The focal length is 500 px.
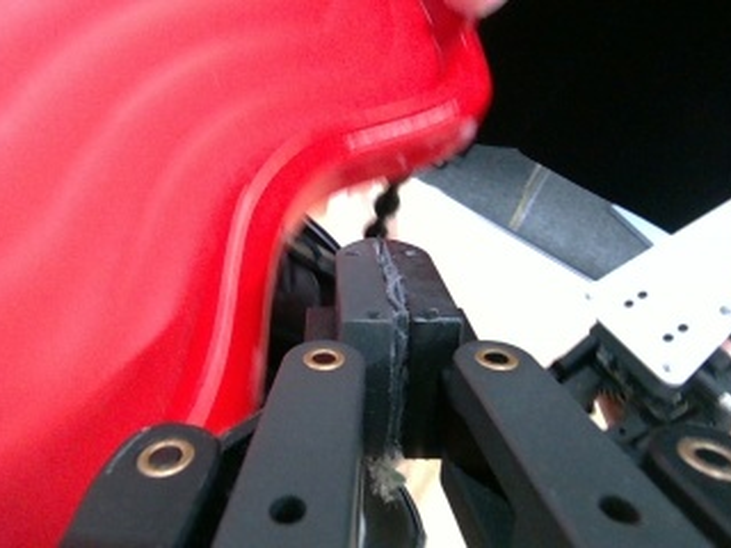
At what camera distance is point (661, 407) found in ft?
0.825

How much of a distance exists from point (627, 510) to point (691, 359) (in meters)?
0.197

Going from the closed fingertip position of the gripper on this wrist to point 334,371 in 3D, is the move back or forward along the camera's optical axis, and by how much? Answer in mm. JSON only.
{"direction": "back", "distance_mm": 44}

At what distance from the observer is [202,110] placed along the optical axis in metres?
0.143

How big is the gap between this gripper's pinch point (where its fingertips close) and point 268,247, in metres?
0.031

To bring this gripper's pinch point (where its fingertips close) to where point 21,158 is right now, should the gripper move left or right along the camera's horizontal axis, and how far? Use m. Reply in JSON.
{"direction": "left", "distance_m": 0.083}

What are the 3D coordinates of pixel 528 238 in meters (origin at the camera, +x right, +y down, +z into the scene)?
(0.449, -0.098, 1.408)

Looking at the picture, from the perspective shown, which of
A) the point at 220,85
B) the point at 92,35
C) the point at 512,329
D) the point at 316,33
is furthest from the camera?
the point at 512,329

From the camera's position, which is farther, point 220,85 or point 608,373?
point 608,373

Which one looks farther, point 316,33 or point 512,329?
point 512,329

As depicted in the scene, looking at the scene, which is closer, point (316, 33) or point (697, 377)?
point (316, 33)

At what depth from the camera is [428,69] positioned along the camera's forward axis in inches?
7.72

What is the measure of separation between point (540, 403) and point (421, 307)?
0.082 ft

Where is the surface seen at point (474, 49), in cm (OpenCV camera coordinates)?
(4.1, -8.6, 19.2)

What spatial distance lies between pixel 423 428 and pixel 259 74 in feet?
0.404

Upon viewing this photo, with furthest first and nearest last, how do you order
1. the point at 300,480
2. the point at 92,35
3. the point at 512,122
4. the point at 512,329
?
the point at 512,122
the point at 512,329
the point at 92,35
the point at 300,480

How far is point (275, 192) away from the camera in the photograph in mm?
129

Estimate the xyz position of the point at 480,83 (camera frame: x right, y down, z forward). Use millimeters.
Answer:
(41, -69, 181)

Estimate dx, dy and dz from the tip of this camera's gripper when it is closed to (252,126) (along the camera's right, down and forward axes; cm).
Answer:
(-3.7, -5.2, 3.7)

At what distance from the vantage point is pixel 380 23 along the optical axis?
0.615 ft

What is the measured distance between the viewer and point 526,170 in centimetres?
156.3

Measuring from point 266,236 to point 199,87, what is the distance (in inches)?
2.18

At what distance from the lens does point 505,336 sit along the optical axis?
522 mm

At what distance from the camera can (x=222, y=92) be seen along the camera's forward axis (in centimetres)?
14.8

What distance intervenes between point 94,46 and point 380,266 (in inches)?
3.91

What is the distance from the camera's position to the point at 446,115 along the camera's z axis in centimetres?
16.6

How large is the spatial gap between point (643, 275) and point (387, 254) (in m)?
0.179
